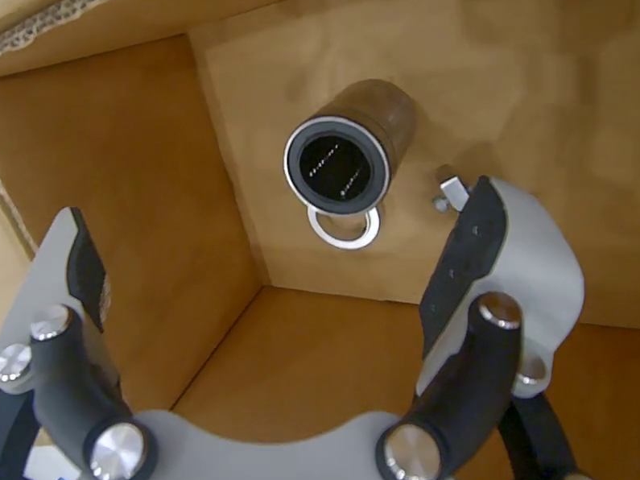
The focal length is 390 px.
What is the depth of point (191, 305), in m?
0.266
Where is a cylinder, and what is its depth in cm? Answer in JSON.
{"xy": [344, 154], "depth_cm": 19.2}
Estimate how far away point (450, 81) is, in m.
0.201
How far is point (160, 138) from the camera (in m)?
0.245
